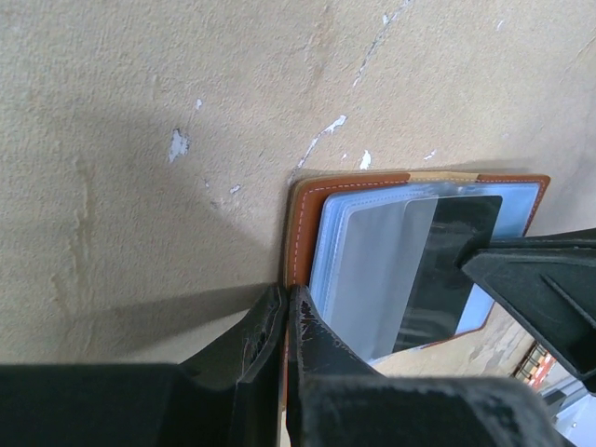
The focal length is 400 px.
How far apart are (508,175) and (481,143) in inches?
1.14

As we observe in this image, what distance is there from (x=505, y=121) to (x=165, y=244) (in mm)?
166

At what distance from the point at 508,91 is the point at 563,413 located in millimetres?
591

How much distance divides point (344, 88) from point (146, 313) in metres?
0.10

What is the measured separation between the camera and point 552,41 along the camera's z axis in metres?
0.18

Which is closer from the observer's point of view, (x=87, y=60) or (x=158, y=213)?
(x=87, y=60)

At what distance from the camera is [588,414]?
635 millimetres

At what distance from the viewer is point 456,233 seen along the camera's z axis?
18.6 centimetres

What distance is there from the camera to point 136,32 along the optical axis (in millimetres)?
94

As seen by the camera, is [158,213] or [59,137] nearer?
[59,137]

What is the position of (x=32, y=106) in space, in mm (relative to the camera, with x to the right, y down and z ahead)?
(-58, -26, 89)

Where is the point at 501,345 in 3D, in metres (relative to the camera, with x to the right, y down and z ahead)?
(0.166, 0.099, 0.319)

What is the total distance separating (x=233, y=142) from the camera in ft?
0.39

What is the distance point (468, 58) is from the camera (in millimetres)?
158

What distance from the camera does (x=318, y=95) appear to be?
0.418 ft

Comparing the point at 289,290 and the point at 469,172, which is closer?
the point at 289,290

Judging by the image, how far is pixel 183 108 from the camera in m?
0.11
